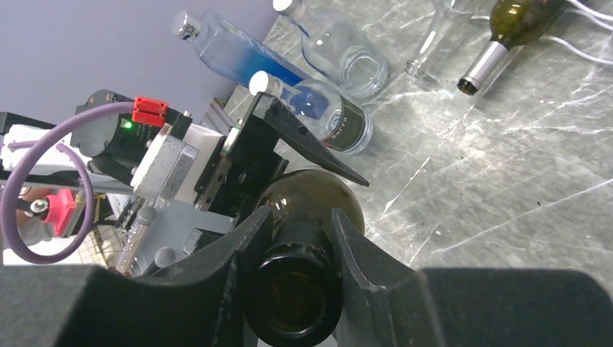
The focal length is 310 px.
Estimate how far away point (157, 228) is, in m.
0.91
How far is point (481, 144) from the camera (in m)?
0.45
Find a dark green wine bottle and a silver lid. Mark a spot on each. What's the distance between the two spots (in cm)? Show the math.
Dark green wine bottle: at (522, 18), depth ≈ 39.0 cm
Silver lid: at (186, 24), depth ≈ 38.4 cm
Gap across the image ≈ 42.0 cm
Depth gap = 39.0 - 38.4 = 0.6 cm
Distance = √(gap across the image² + depth gap²) = √(42.0² + 0.6²) = 42.0 cm
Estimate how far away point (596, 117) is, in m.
0.38
